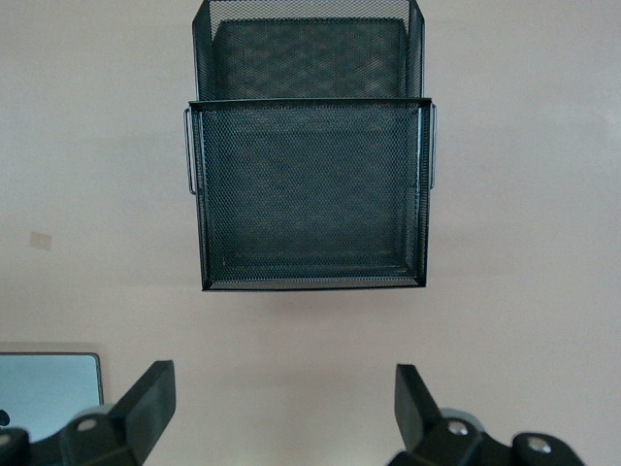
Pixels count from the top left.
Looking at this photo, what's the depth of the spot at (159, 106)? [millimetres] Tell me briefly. Measured from the camera, the spot at (159, 106) is 524mm away.
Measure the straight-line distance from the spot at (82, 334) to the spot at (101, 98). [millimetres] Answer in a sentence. The actual distance between the spot at (82, 334) and the spot at (101, 98) is close to 355mm.
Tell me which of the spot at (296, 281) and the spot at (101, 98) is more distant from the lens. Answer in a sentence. Seen from the camera, of the spot at (296, 281) and the spot at (101, 98) the further one is the spot at (101, 98).
